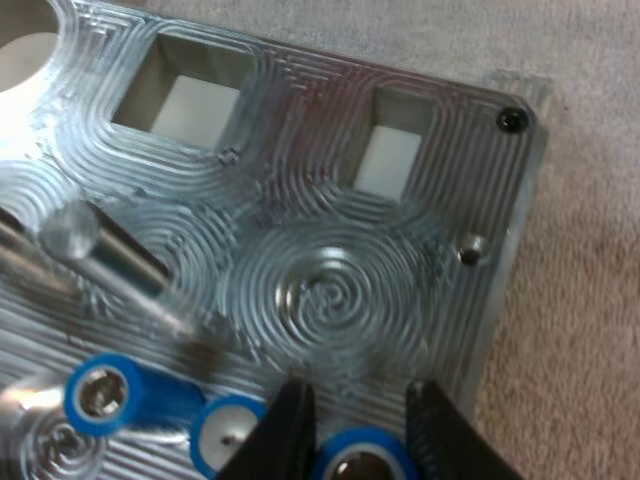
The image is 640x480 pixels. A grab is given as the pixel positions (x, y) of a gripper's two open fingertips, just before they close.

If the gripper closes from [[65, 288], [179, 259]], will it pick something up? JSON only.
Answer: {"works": true}

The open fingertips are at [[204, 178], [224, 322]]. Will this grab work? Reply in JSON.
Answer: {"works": false, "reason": "misses"}

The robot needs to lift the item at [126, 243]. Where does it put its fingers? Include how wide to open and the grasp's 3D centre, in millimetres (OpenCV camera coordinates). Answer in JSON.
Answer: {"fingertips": [[75, 322], [168, 218]], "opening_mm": 40, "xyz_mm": [-60, 6, 180]}

